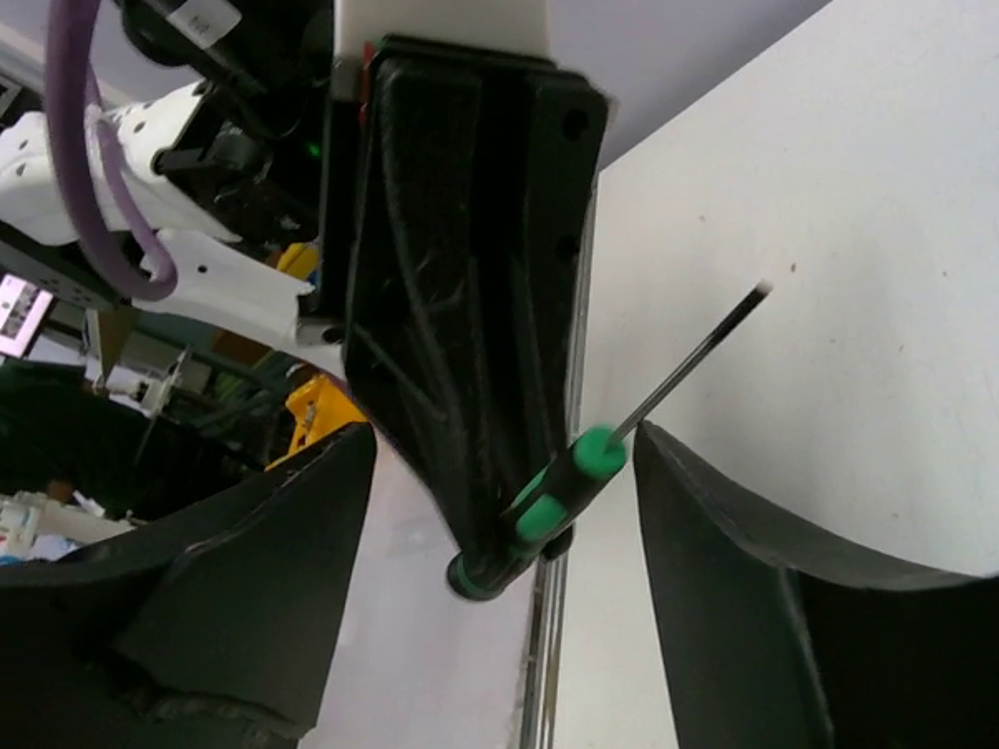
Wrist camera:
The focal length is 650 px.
Query: Figure out whether the screwdriver at pixel (566, 487) lies left or right of the hand.
A) right
B) left
Result: A
Query: depth from camera for the screwdriver at pixel (566, 487)
A) 13 cm
B) 4 cm
C) 8 cm
Result: A
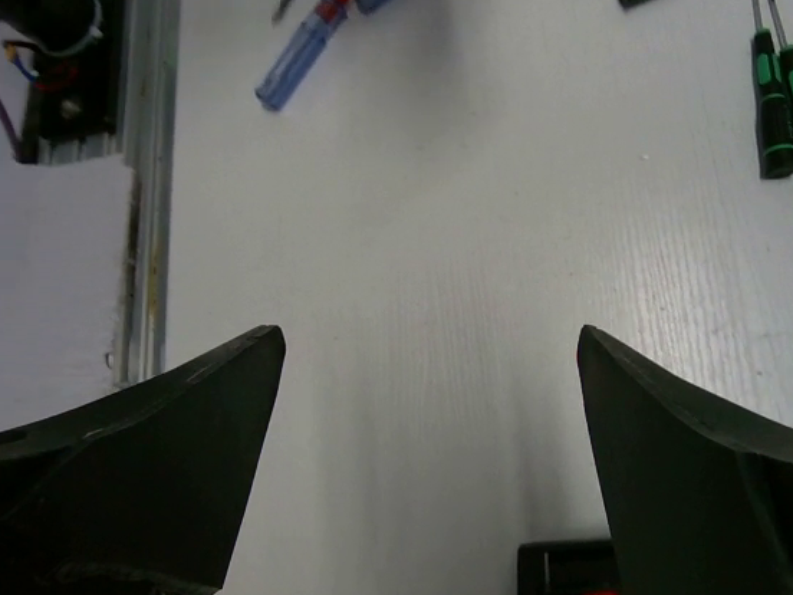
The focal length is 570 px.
Query: Figure out whether the black-and-green precision screwdriver at pixel (773, 109) lies left or right of the hand.
A) left
B) right
Result: B
Query: depth from camera for the blue screwdriver at pixel (306, 45)
A) 93 cm
B) 43 cm
C) 20 cm
D) 9 cm
Result: B
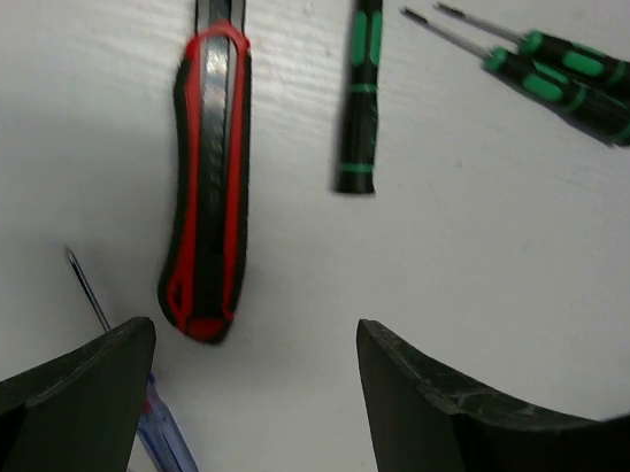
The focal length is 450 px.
Query: Figure out whether the black-and-green precision screwdriver at pixel (614, 121) lies left or right of the hand.
A) left
B) right
Result: B
Query: depth from camera for the black-and-green precision screwdriver at pixel (614, 121)
A) 11 cm
B) 23 cm
Result: B
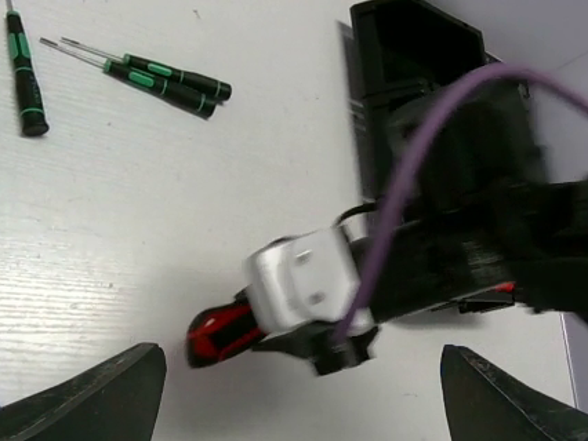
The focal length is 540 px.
Query: Figure out whether the black-and-green precision screwdriver at pixel (178, 95) lies left or right of the hand.
A) left
B) right
Result: A
Query: depth from camera for the black-and-green precision screwdriver at pixel (178, 95)
A) 48 cm
B) 29 cm
Result: A
